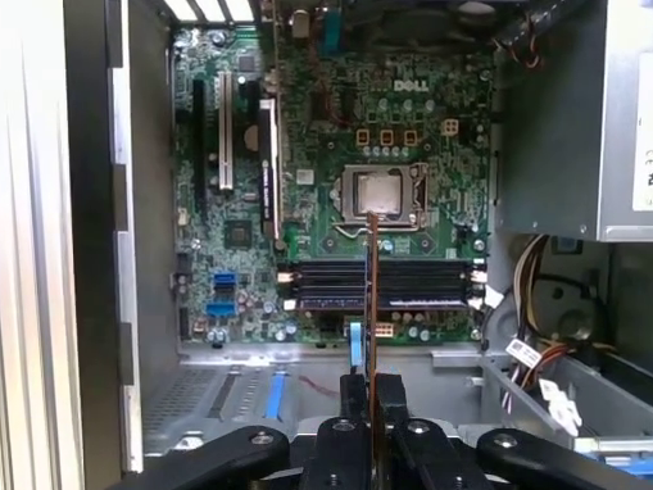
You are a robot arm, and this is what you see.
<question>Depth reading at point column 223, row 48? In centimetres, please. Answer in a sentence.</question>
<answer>Its depth is about 38.8 centimeters.</answer>
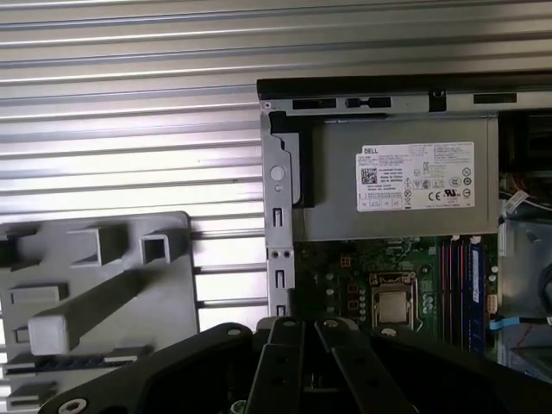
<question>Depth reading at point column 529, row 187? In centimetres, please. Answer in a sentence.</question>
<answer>Its depth is about 34.5 centimeters.</answer>
